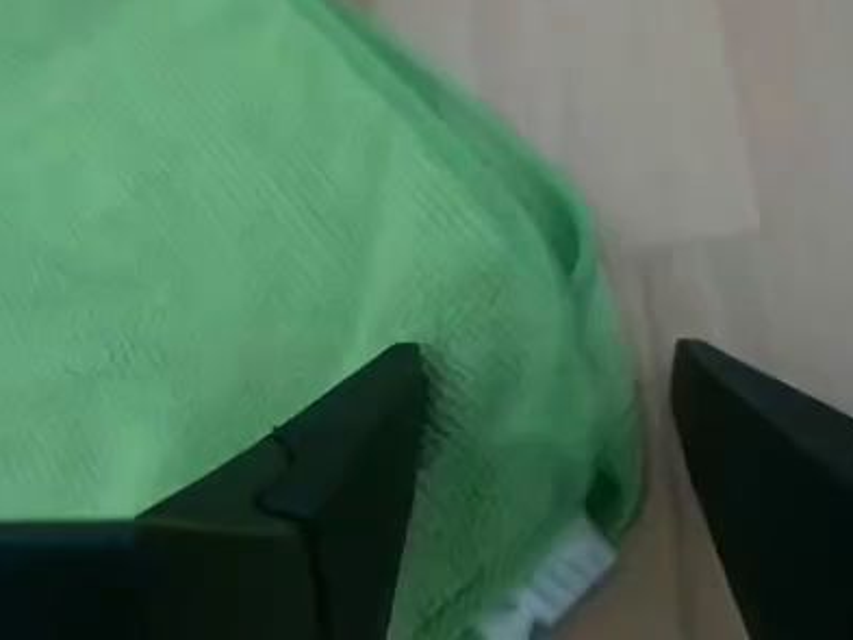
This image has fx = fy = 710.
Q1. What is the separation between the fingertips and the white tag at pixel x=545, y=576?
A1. about 2.9 centimetres

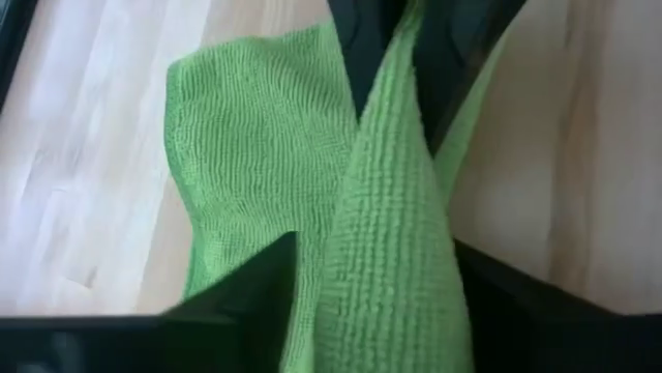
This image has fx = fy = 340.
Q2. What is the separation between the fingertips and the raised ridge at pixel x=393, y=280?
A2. about 4.3 centimetres

